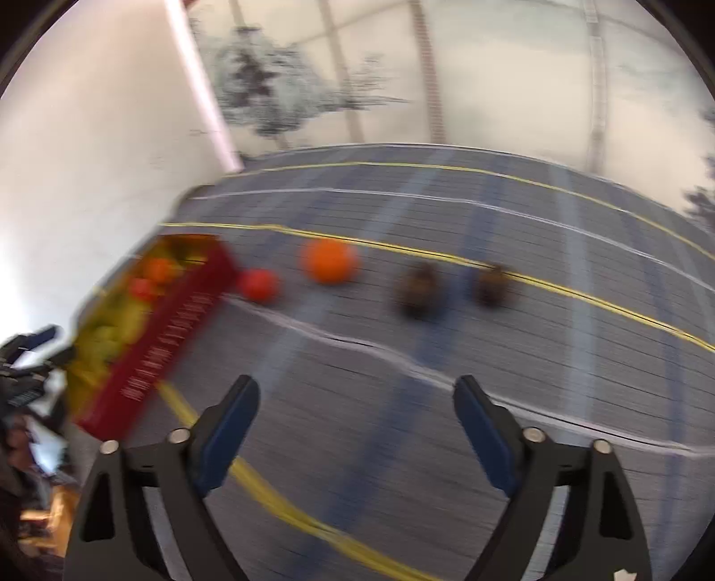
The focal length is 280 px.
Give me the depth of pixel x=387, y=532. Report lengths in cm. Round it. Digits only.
10
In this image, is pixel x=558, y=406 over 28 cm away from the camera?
No.
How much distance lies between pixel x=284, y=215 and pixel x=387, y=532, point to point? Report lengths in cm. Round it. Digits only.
36
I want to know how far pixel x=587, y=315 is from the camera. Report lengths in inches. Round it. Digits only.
6
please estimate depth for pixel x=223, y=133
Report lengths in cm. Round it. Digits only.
142
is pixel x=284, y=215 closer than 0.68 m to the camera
Yes.
